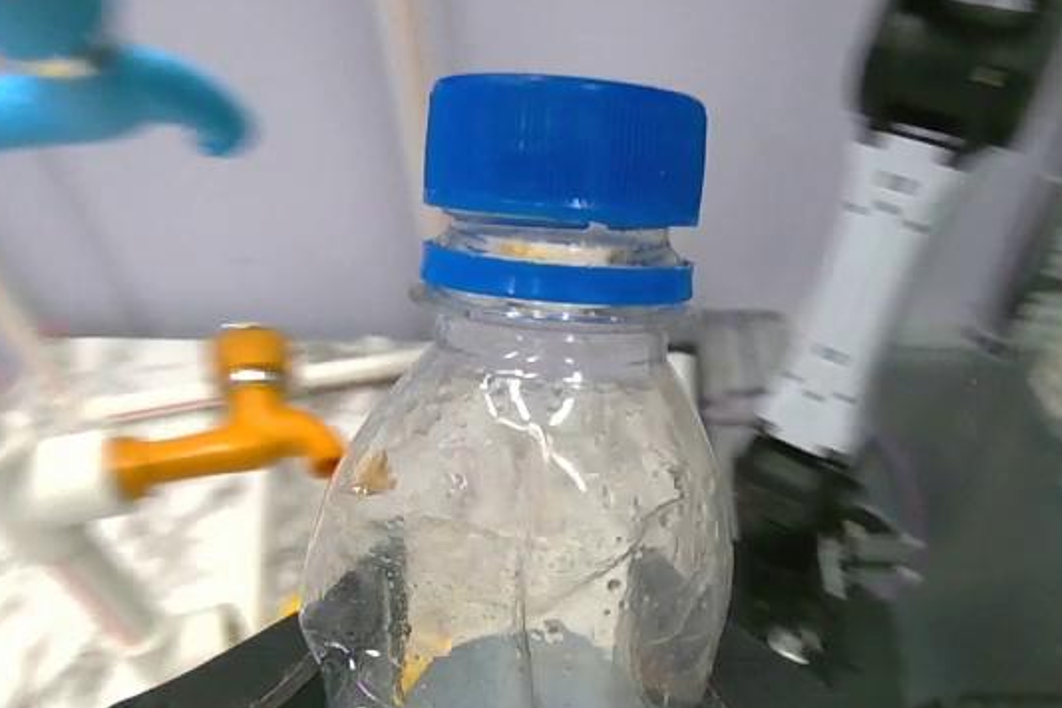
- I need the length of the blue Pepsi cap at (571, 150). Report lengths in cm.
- around 3 centimetres
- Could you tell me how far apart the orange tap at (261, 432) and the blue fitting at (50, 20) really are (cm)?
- around 17 centimetres
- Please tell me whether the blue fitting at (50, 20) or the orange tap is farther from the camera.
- the orange tap
